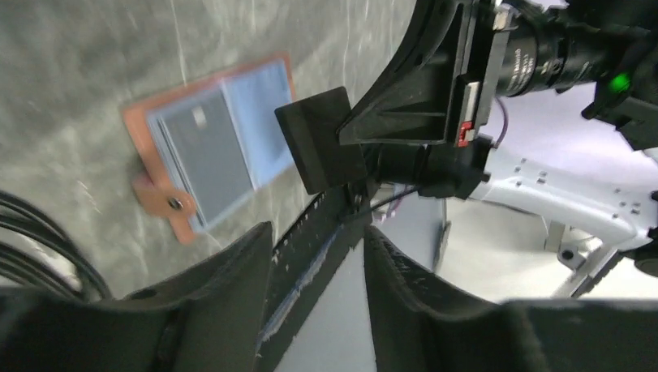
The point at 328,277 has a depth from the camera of 45.1 centimeters.
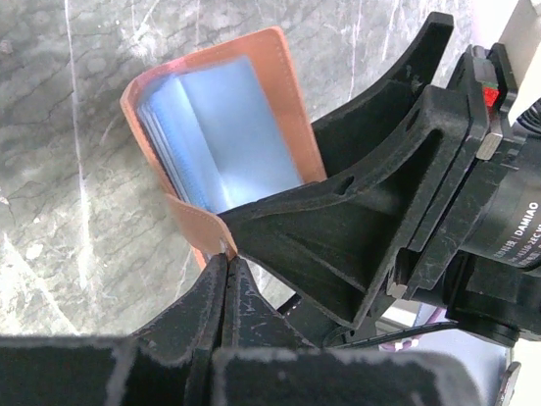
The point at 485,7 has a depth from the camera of 52.0 centimeters.
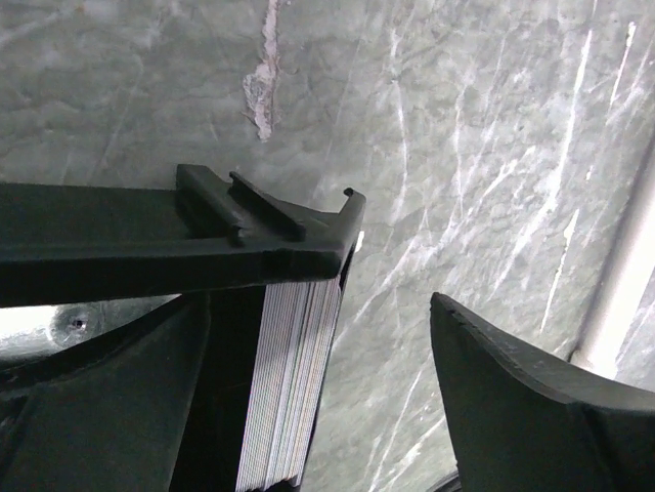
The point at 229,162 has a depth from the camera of 16.4 centimeters.
